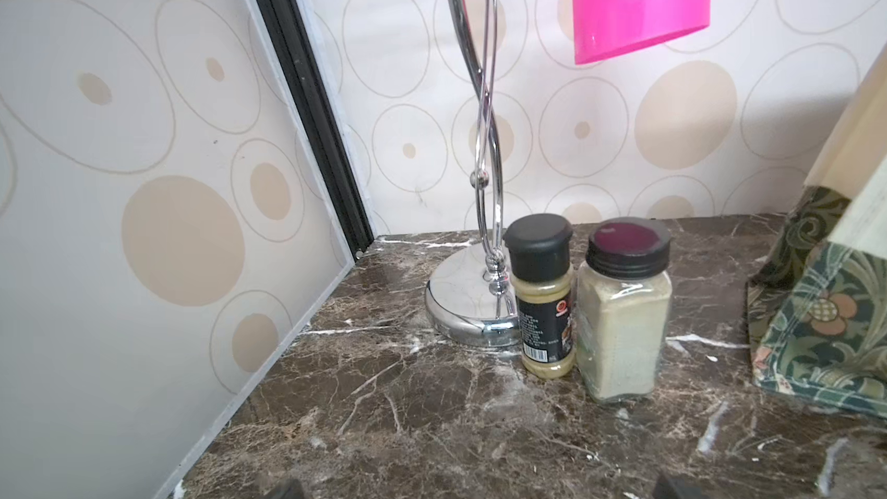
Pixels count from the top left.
1. Work out how far the gripper fingertips are from the tote bag at column 877, row 311. In cm, please. Round it. Number only.
23
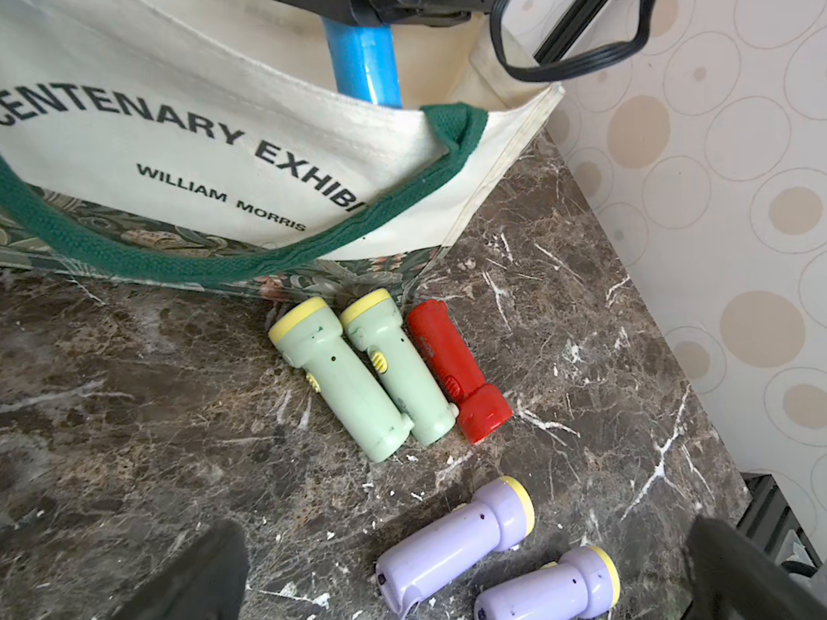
2. Work out how far the gripper fingertips are from the blue flashlight at column 363, row 61. In cm, please. Round it. Number only.
21
